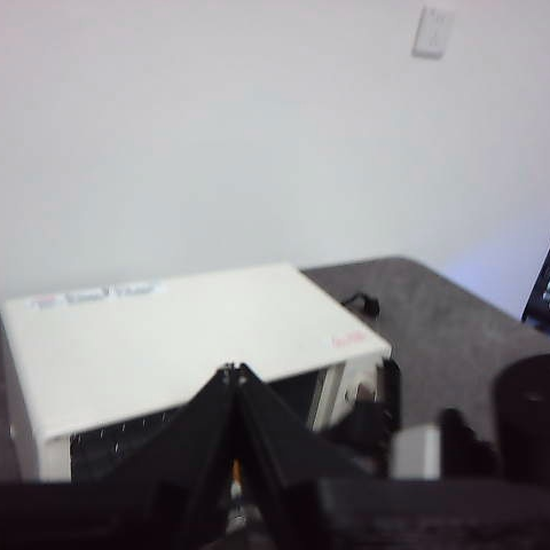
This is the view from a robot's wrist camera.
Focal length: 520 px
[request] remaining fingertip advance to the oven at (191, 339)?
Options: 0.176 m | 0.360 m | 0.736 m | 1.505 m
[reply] 0.360 m
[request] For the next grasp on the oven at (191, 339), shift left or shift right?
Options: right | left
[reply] left
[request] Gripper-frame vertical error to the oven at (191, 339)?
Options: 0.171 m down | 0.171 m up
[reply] 0.171 m down
